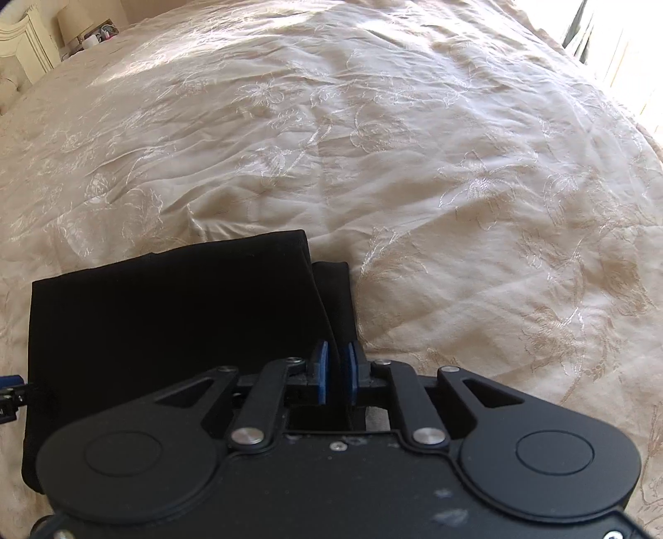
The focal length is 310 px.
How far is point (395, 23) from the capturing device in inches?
18.00

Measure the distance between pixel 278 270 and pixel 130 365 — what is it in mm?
129

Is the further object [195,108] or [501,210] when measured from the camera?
[195,108]

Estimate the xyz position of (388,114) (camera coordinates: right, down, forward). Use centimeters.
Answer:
(4.8, -15.9, 28.1)

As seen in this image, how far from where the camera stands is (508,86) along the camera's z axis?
31.9 centimetres

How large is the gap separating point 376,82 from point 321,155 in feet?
0.476

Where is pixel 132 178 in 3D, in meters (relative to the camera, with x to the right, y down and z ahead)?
(-0.232, -0.105, 0.277)

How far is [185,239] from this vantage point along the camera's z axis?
0.230 metres

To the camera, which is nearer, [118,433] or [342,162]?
[118,433]

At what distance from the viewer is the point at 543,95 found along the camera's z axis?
1.026 ft

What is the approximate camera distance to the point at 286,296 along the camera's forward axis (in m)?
0.164

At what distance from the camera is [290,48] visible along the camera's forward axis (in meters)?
0.389

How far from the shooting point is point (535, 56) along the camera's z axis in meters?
0.395

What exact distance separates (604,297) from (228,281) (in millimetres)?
275

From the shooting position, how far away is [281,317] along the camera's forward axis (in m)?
0.165

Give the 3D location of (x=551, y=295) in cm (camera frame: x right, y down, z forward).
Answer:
(15.1, 1.7, 18.4)

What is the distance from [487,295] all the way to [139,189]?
33.5 cm

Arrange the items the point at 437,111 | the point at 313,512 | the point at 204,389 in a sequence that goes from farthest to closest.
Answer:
the point at 437,111
the point at 204,389
the point at 313,512

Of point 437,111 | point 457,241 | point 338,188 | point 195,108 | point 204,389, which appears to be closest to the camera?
point 204,389

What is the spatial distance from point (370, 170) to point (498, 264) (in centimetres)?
12.8

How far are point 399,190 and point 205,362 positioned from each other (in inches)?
7.33

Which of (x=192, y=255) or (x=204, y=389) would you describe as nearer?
(x=204, y=389)

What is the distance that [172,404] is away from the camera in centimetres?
6.9
